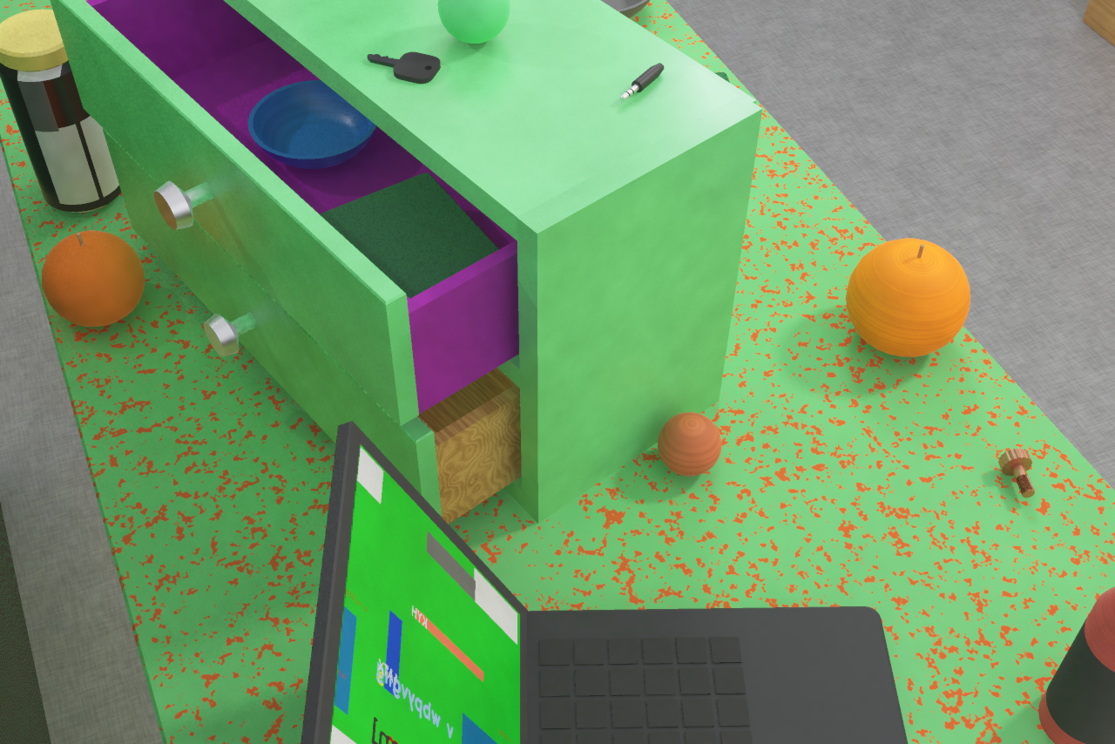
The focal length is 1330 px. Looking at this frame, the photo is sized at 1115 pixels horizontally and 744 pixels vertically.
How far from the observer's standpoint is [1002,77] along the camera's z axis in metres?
2.606

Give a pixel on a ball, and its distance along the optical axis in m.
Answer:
(689, 443), 0.807 m

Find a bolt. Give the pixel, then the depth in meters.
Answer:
[1017,469], 0.824 meters

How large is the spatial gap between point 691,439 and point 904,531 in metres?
0.141

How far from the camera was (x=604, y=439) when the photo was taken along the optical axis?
31.63 inches

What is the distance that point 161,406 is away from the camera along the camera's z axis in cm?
87.0

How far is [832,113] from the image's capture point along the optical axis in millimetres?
2523

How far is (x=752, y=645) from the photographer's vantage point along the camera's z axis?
0.740 metres

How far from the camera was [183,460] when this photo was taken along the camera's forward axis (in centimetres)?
84.0

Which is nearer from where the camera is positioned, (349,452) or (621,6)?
(349,452)

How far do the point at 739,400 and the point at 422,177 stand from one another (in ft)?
0.842

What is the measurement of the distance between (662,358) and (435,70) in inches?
8.44

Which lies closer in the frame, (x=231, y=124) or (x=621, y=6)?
(x=231, y=124)

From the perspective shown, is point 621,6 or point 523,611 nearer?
point 523,611

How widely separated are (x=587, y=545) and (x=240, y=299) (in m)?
0.267

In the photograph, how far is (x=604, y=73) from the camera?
72.5cm

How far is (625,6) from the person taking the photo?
1187mm

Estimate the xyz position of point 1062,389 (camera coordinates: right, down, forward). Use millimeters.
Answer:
(780, 28, 2053)

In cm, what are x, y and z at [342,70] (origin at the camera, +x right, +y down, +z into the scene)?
(-11.7, -16.5, 72.5)
